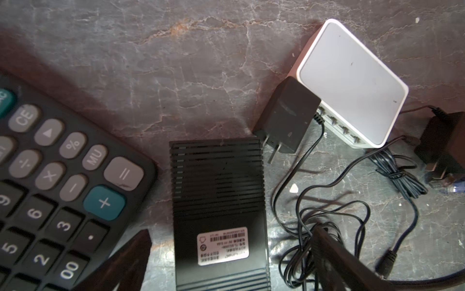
1. Treating the image as a 2D array with row 0 at the bottom, is the calculator in a higher-numbered row than the white switch?
1: yes 2: no
2
2. Using top-left origin pixel coordinates, which of the calculator or the white switch has the maximum vertical coordinate?
1: the white switch 2: the calculator
2
3. Measured horizontally, which is nearer the left border of the photo: the calculator or the white switch?
1: the white switch 2: the calculator
2
4. If you ran np.fliplr on the photo, which side would the white switch appear on, left or right?
1: right 2: left
2
5. Does the calculator lie within pixel columns width / 2 to width?
1: no 2: yes
1
